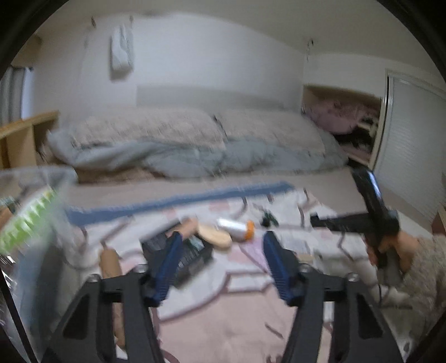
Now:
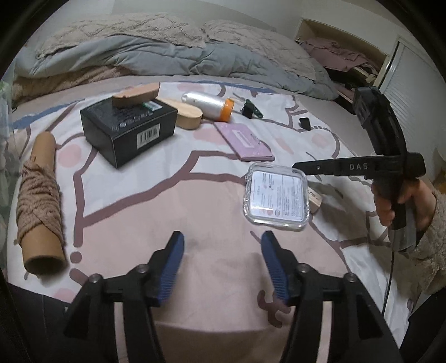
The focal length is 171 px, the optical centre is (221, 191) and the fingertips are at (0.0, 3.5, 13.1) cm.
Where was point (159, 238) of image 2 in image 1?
[211, 331]
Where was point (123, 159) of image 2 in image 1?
[180, 278]
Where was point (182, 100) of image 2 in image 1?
[215, 229]
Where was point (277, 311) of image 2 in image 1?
out of view
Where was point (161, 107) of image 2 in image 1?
[203, 246]
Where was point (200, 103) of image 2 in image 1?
[229, 228]
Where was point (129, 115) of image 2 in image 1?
[182, 255]
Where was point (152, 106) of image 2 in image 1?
[196, 244]
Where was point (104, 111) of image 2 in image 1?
[162, 247]
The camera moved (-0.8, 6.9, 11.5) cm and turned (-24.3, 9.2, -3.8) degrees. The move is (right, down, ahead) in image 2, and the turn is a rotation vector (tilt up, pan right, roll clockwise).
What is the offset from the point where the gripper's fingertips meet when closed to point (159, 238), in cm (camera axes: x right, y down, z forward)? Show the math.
Match in image 1: (211, 331)
Lens distortion: large, but it mostly cancels out here
Without the rotation = (211, 331) rotated by (24.3, -9.2, 3.8) degrees = (182, 237)
Shift in x = 182 - 159 = 23 px
Pixels from centre = 182 - 221 = -39 px
Depth = (focal length · move right - pixels from centre · move ahead) / shift = (171 · (-0.8) - (-39) · 11.5) / 23 = (-136.8 - (-448.5)) / 23 = 311.7 / 23 = 13.6 cm
Right of the camera ≈ -5.2 cm
Down from the camera ≈ 4.0 cm
From the fingertips = (right, down, depth) - fingertips = (-5.2, 4.0, 13.6) - (0.0, 3.5, 13.1) = (-5.2, 0.5, 0.5) cm
Would the fingertips close on that exact spot? no
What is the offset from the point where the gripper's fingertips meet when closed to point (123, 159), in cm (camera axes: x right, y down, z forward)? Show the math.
Match in image 1: (180, 278)
Lens distortion: too large to triangulate
Depth ≈ 16.7 cm
Right of the camera ≈ -10.9 cm
Down from the camera ≈ -3.6 cm
From the fingertips = (right, down, depth) - fingertips = (-10.9, -3.6, 16.7) - (0.0, 3.5, 13.1) = (-10.9, -7.1, 3.6) cm
Would the fingertips close on that exact spot? no
